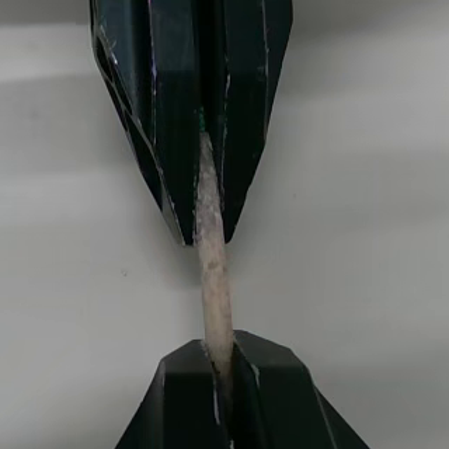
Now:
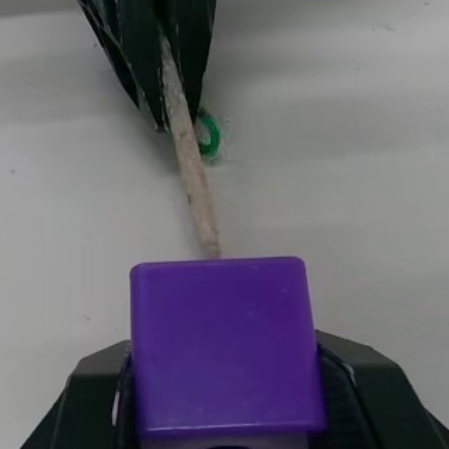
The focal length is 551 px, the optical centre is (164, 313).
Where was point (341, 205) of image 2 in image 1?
[359, 154]
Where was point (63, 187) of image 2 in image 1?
[87, 134]
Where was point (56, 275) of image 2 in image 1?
[90, 230]
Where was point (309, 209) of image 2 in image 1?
[329, 159]
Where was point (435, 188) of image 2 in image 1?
[447, 135]
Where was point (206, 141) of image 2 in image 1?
moved
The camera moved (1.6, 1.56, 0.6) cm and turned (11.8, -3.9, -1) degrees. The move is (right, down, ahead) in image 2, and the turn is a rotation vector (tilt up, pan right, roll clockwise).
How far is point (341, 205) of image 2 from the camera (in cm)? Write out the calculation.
In image 1: (359, 154)
Lens distortion: small
Without the rotation = (359, 154) rotated by (-11.8, 3.9, 1) degrees = (396, 273)
Shift in y = 273 − 205 = 68 px
Pixels from centre = 273 − 313 = -40 px
Depth = (focal length × move down − pixels from centre × move ahead) / shift = (551 × 1.56 − (-40) × 0.6) / 68 = (859.56 − (-24)) / 68 = 883.56 / 68 = 13.0 cm
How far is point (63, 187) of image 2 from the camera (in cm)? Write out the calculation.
In image 1: (87, 134)
Lens distortion: small
Without the rotation = (87, 134) rotated by (-11.8, 3.9, 1) degrees = (130, 253)
Shift in x = 130 − 63 = 67 px
Pixels from centre = 130 − 164 = -34 px
Depth = (focal length × move right − pixels from centre × move ahead) / shift = (551 × 1.6 − (-34) × 0.6) / 67 = (881.6 − (-20.4)) / 67 = 902 / 67 = 13.5 cm
